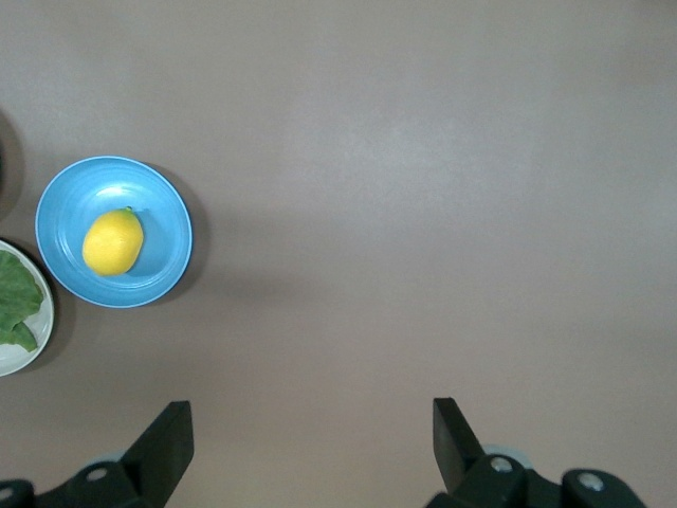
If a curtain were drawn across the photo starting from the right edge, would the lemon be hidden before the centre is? No.
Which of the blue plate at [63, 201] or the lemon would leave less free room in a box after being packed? The blue plate.
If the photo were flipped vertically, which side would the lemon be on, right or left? Left.
